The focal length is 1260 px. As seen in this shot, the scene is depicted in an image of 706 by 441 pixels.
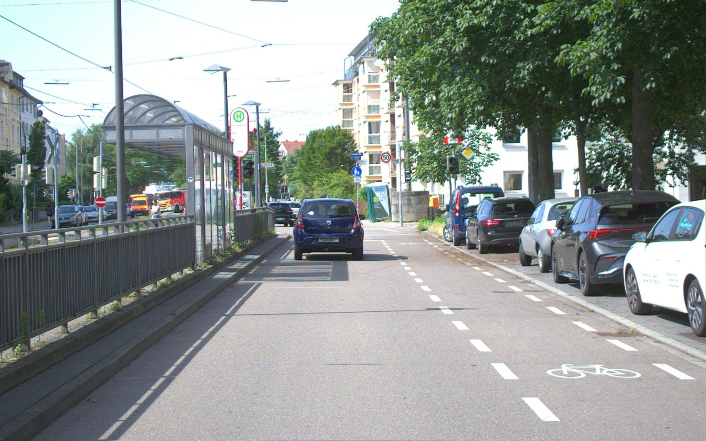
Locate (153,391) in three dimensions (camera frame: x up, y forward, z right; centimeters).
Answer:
(-139, 1003, -157)

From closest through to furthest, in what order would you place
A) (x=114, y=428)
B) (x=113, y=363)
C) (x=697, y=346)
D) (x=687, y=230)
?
(x=114, y=428)
(x=113, y=363)
(x=697, y=346)
(x=687, y=230)

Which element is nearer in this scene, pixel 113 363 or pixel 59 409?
pixel 59 409

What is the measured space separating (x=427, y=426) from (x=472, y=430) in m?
0.34

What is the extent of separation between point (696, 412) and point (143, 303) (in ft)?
25.5

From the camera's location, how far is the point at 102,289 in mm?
12944

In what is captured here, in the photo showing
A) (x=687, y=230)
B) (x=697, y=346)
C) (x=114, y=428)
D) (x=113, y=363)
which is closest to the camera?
(x=114, y=428)

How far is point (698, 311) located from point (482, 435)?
628cm

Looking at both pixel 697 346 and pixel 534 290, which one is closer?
pixel 697 346

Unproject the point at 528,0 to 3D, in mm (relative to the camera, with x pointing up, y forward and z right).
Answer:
(4803, 28282, 3989)

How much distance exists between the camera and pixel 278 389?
10.1m

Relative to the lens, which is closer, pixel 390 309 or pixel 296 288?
pixel 390 309

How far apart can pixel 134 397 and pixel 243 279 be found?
12695mm

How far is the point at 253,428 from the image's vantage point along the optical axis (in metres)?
8.45

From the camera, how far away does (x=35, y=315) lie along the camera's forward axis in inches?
403

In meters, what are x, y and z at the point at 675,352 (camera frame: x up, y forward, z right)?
(-1.38, 12.79, 3.29)

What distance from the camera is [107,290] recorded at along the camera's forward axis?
13195 mm

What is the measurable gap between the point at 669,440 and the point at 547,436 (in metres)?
0.77

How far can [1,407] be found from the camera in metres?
8.51

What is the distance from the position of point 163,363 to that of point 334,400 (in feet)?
8.71

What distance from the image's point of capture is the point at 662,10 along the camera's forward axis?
22627mm

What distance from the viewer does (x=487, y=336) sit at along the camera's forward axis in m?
14.2

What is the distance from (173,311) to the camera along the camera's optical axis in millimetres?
15633
